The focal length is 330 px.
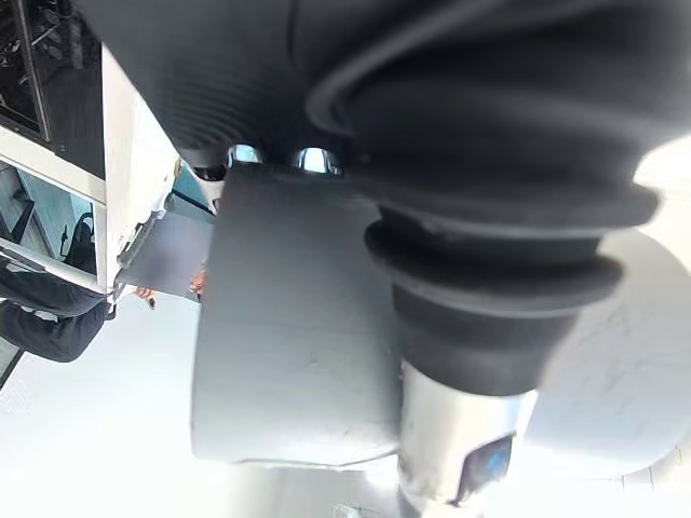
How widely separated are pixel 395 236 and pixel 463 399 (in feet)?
0.120

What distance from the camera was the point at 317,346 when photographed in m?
0.080

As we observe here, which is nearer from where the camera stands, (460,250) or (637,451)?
(460,250)

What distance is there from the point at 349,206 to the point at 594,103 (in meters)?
0.054

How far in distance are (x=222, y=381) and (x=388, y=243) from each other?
0.052 metres

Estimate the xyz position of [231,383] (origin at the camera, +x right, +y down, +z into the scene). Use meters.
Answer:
(-0.030, 0.028, 0.078)

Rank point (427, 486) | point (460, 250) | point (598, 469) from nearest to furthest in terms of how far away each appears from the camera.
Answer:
point (460, 250) < point (427, 486) < point (598, 469)

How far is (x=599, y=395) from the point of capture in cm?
9.0

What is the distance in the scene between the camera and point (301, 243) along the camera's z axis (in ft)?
0.271

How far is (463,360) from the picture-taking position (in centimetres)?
6.4

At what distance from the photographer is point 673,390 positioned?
0.296 feet

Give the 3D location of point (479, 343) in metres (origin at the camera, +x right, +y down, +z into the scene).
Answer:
(0.023, 0.014, 0.062)

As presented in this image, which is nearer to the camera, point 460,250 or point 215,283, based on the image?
point 460,250

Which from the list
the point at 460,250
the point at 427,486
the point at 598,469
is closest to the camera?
the point at 460,250

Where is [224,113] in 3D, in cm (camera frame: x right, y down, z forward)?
(-3.1, -3.7, 7.8)

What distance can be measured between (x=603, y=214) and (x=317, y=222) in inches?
2.32

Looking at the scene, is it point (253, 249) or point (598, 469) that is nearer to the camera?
point (253, 249)

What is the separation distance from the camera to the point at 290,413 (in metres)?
0.080

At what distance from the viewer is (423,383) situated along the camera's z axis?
2.80 inches

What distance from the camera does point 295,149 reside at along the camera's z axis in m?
0.088

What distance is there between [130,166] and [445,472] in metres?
0.660

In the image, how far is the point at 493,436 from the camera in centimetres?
7.1

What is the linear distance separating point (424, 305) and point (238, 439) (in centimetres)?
5.8
